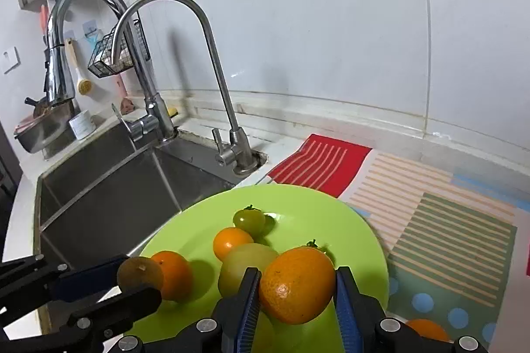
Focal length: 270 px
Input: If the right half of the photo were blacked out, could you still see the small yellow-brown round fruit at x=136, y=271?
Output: yes
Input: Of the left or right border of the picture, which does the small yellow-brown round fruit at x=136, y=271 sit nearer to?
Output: left
